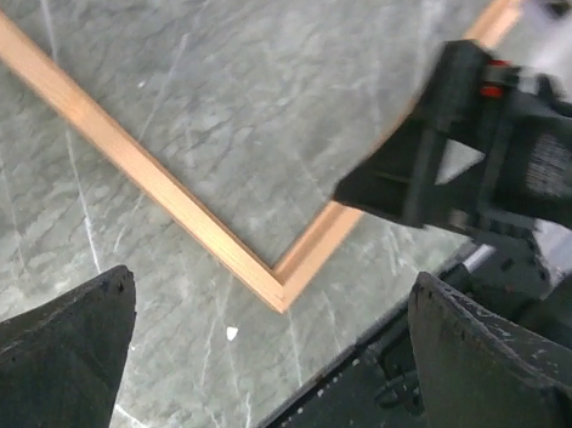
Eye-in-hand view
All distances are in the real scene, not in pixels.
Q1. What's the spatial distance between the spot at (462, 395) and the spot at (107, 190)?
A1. My estimate is 28.2cm.

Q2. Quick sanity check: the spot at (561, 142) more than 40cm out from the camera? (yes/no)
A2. no

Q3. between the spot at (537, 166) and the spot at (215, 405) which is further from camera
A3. I think the spot at (215, 405).

